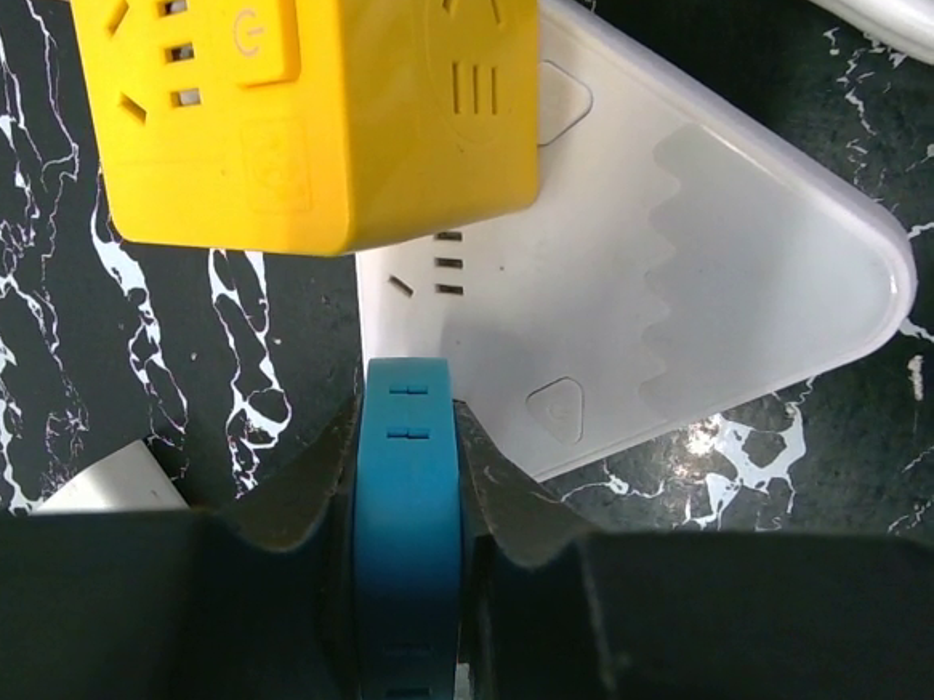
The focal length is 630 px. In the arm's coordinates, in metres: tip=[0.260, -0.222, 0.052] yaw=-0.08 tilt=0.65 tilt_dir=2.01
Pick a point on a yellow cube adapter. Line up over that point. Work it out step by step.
Yellow cube adapter: pixel (301, 100)
Going straight down, the gripper lands at: (470, 359)
Error right in the image ≈ 0.004 m
Error up in the image ≈ 0.068 m
Image right, in the arm's axes = (cos(yaw), sin(yaw)) = (cos(-0.08), sin(-0.08)) = (0.997, -0.080)
Image up, in the arm's axes = (-sin(yaw), cos(yaw)) = (0.080, 0.997)
Move = error right * image right + error up * image up = 0.004 * (0.997, -0.080) + 0.068 * (0.080, 0.997) = (0.009, 0.067) m
Target = tip + move = (0.260, -0.222) + (0.009, 0.067) = (0.269, -0.155) m
Distance to move = sqrt(0.009^2 + 0.067^2) = 0.068 m
Lined up before moving (within 0.02 m)? 0.068 >= 0.02, so no
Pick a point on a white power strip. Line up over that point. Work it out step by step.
White power strip: pixel (689, 268)
Going straight down, the gripper lands at: (470, 359)
Error right in the image ≈ 0.055 m
Error up in the image ≈ 0.041 m
Image right, in the arm's axes = (cos(yaw), sin(yaw)) = (cos(-0.08), sin(-0.08)) = (0.997, -0.080)
Image up, in the arm's axes = (-sin(yaw), cos(yaw)) = (0.080, 0.997)
Move = error right * image right + error up * image up = 0.055 * (0.997, -0.080) + 0.041 * (0.080, 0.997) = (0.058, 0.036) m
Target = tip + move = (0.260, -0.222) + (0.058, 0.036) = (0.318, -0.186) m
Distance to move = sqrt(0.058^2 + 0.036^2) = 0.068 m
Lined up before moving (within 0.02 m)? 0.068 >= 0.02, so no
